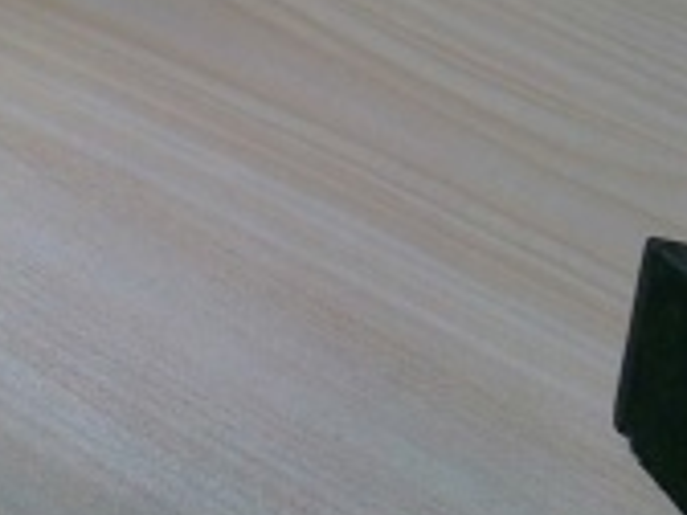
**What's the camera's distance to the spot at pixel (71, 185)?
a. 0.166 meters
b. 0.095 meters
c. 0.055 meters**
a. 0.166 meters

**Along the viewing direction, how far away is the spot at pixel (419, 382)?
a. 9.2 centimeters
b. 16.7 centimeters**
b. 16.7 centimeters

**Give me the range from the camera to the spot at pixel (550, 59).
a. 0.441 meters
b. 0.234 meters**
b. 0.234 meters

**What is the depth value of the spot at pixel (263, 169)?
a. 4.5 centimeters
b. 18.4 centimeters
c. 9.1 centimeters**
b. 18.4 centimeters

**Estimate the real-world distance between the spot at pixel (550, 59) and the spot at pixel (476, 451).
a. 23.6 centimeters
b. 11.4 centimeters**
b. 11.4 centimeters

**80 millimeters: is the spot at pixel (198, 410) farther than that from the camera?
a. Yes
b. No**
a. Yes

